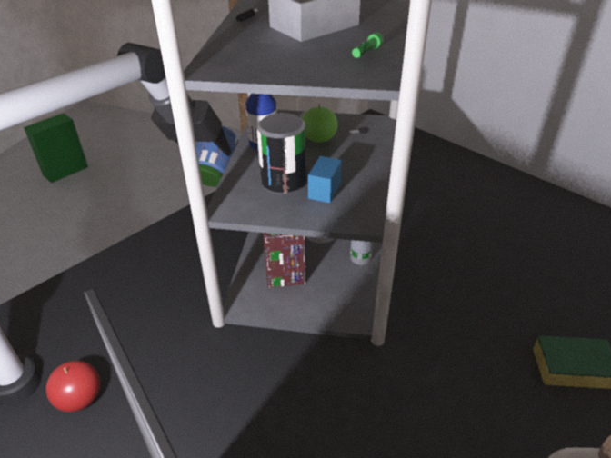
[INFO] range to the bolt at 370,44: 69 centimetres
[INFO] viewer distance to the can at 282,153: 79 centimetres
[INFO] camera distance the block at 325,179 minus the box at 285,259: -15 centimetres
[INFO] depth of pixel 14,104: 67 centimetres
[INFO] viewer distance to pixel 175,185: 288 centimetres
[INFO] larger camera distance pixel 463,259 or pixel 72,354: Pixel 463,259
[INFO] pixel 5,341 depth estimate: 78 centimetres
